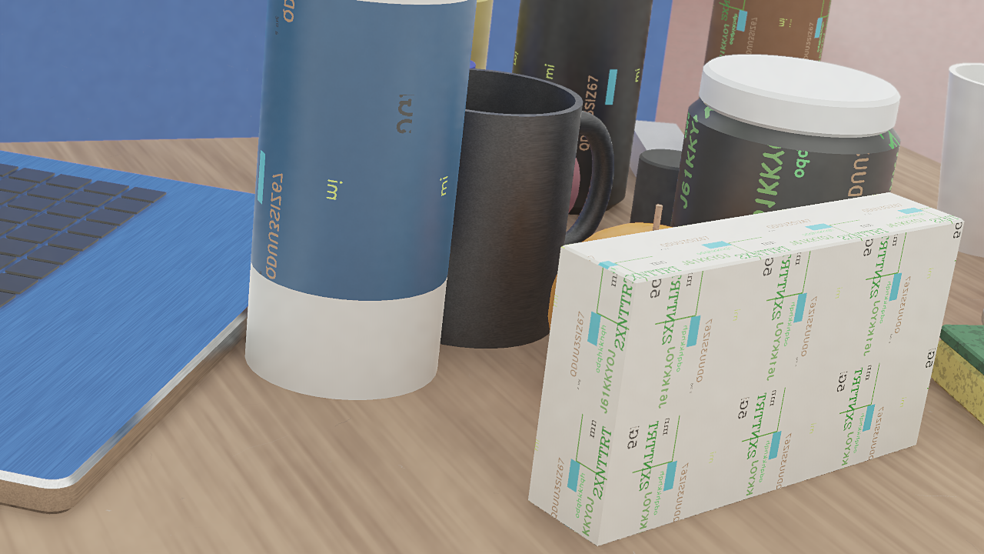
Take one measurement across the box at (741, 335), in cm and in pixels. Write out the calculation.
True span ≈ 9.8 cm
Edges: (723, 219), (767, 492)
Span in pixels = √((767 - 723)² + (492 - 219)²) = 277 px
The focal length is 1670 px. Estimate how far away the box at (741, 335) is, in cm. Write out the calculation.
Depth = focal length · true span / span in pixels = 1670 · 9.8 / 277 = 59.1 cm
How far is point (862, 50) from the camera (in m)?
4.782
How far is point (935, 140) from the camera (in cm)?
383.7
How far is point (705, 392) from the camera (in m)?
0.546
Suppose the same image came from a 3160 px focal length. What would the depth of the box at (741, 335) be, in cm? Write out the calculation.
Depth = focal length · true span / span in pixels = 3160 · 9.8 / 277 = 111.8 cm
